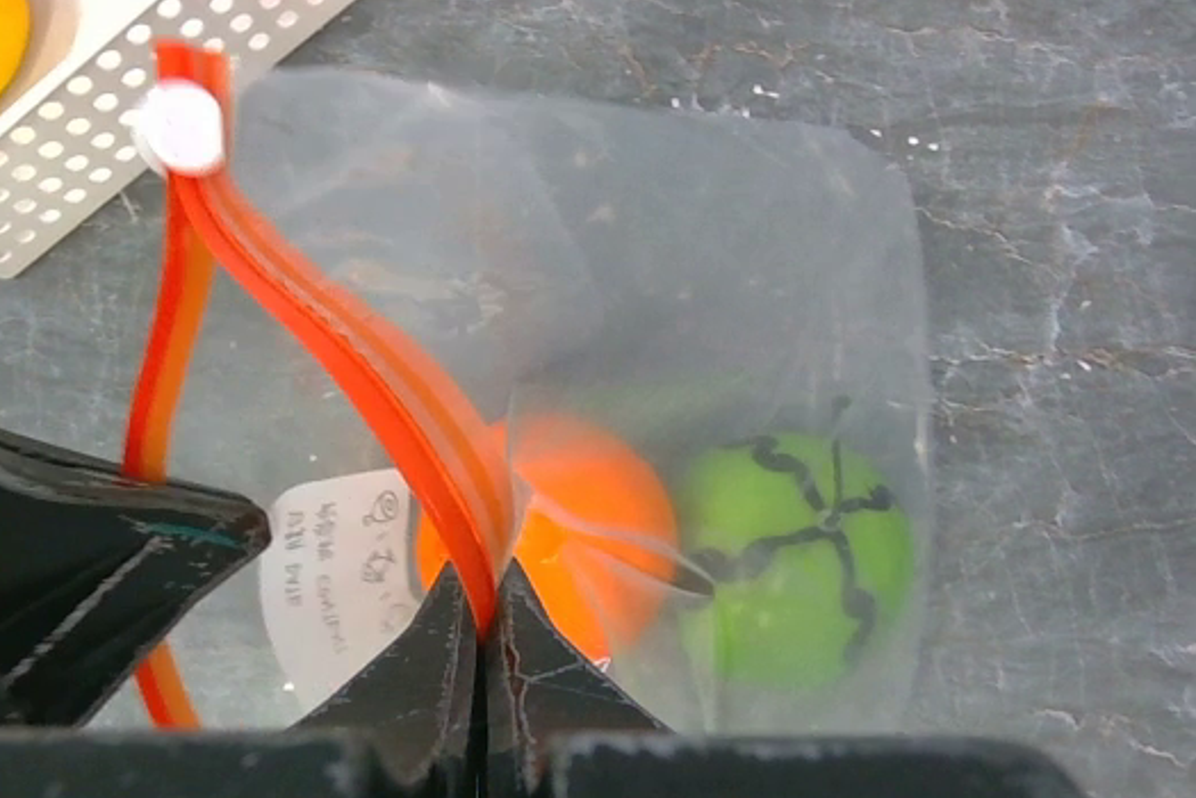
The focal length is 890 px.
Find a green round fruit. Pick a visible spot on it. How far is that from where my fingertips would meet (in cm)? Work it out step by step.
Where the fingertips would meet: at (483, 566), depth ≈ 14.9 cm
Green round fruit: at (796, 530), depth ≈ 33.1 cm
Ahead = object depth - fingertip depth = 33.1 - 14.9 = 18.2 cm
Right of the fingertips ≈ 11.5 cm
Down from the fingertips ≈ 0.7 cm
Total distance = sqrt(ahead^2 + right^2 + down^2) = sqrt(18.2^2 + 11.5^2 + 0.7^2) = 21.5 cm
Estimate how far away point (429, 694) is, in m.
0.09
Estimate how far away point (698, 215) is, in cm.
34.5
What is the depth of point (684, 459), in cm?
34.2
